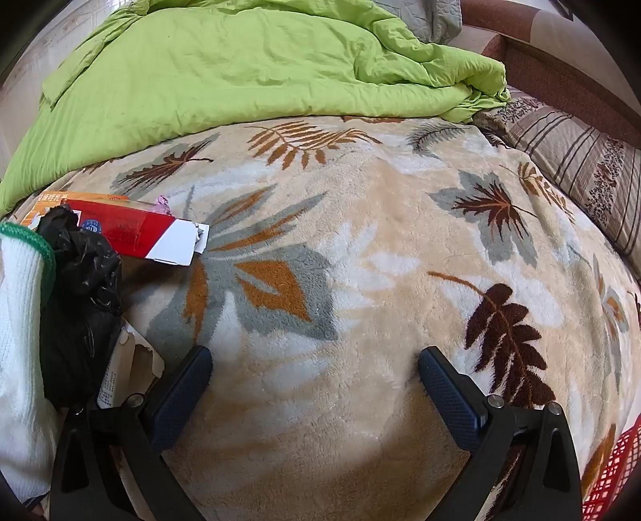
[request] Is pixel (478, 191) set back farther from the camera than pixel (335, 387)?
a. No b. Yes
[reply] b.
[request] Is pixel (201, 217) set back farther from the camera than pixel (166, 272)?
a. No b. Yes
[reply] b.
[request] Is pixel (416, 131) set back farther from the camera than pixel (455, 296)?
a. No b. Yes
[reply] b.
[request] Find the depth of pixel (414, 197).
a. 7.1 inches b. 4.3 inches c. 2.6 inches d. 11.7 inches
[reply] a.
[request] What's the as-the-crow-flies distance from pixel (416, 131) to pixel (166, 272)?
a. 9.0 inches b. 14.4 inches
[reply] b.
